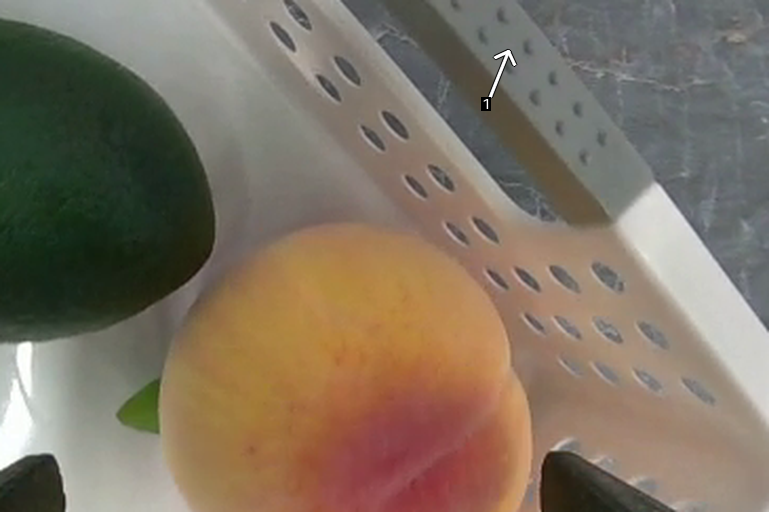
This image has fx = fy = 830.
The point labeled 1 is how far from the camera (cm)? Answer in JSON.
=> {"result_cm": 12.6}
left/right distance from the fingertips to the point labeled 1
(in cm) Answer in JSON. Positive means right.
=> {"right_cm": 3.3}
